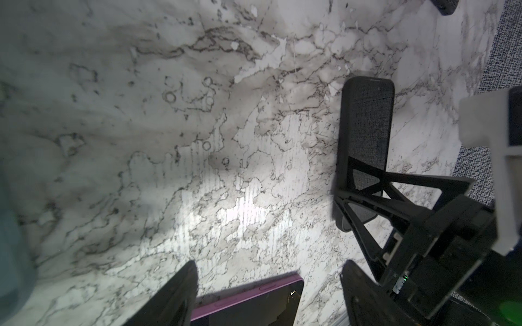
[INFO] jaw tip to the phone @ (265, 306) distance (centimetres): 10
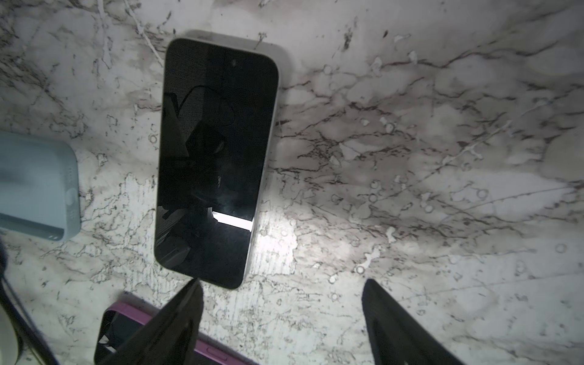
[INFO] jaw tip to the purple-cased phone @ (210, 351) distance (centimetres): 12
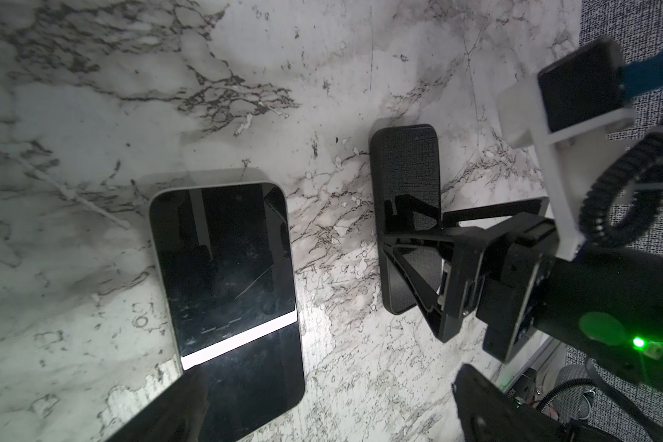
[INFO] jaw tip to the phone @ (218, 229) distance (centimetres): 9
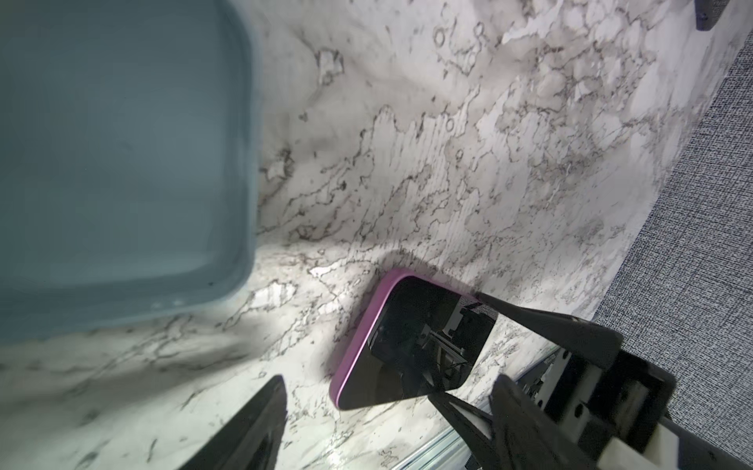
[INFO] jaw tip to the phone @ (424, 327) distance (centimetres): 6
